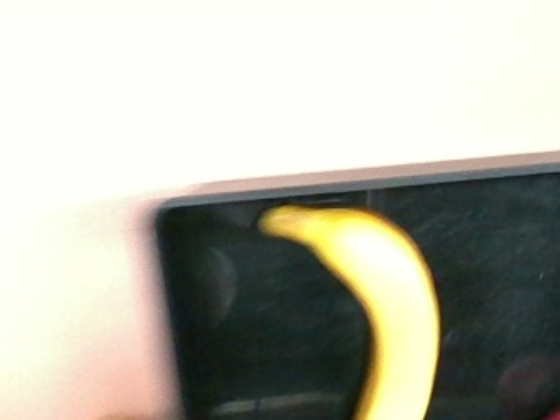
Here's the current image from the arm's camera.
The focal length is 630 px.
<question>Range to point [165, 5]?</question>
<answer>The distance from the camera to point [165, 5] is 0.352 m.</answer>
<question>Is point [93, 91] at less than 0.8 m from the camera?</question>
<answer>yes</answer>
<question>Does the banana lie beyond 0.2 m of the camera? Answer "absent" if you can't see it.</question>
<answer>yes</answer>
